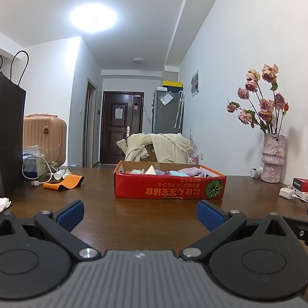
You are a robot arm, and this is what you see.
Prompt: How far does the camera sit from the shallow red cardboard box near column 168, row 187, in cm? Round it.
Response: 47

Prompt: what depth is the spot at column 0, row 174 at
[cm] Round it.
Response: 30

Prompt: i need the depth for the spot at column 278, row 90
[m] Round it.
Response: 0.75

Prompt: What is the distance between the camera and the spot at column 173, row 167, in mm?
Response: 696

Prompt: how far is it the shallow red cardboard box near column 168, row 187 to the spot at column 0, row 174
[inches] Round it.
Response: 17

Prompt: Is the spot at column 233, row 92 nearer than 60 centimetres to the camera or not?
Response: No

